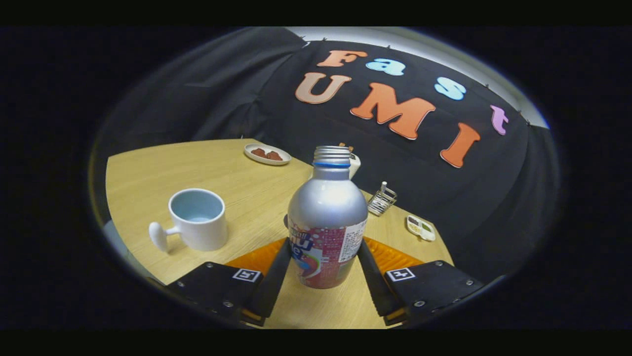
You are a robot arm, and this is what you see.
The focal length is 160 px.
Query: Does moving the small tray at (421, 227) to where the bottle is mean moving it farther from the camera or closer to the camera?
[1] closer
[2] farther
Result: [1] closer
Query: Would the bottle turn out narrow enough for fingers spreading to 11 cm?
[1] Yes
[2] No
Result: [1] Yes
